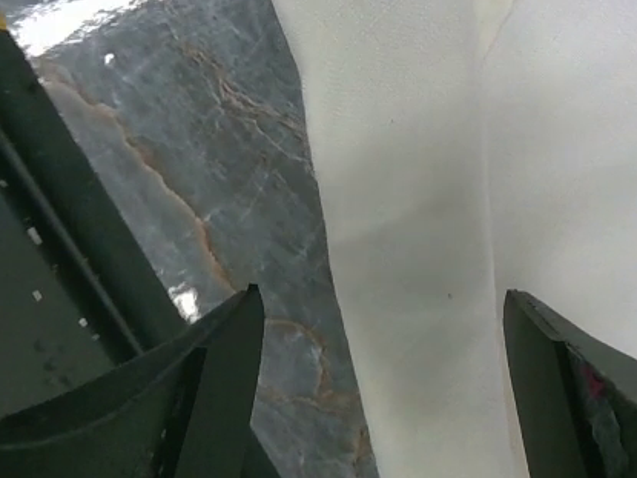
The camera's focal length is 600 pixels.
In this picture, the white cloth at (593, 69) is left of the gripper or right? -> I'm going with right.
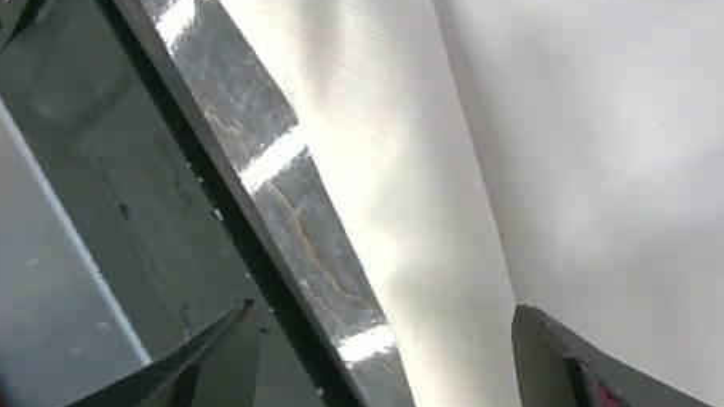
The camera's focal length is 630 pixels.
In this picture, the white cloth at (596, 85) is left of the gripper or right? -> I'm going with right.
